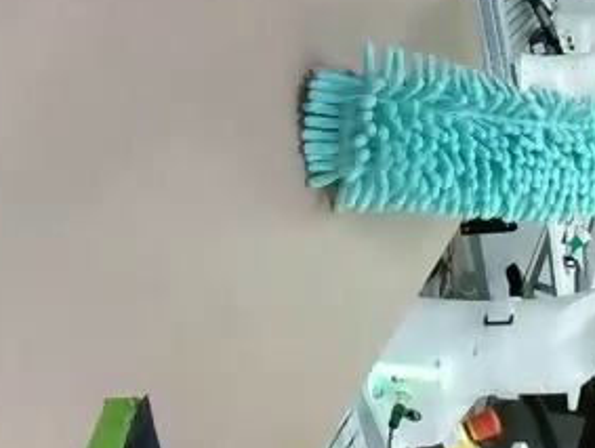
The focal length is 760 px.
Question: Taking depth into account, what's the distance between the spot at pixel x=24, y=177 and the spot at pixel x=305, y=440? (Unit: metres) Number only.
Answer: 0.263

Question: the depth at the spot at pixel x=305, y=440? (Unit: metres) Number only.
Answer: 0.463

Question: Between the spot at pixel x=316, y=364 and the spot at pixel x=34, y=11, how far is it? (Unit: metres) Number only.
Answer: 0.286

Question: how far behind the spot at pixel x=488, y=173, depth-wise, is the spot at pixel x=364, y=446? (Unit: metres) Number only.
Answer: 0.366

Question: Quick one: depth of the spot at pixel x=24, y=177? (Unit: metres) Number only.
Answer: 0.278

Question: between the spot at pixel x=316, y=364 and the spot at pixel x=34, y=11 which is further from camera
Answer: spot at pixel x=316, y=364

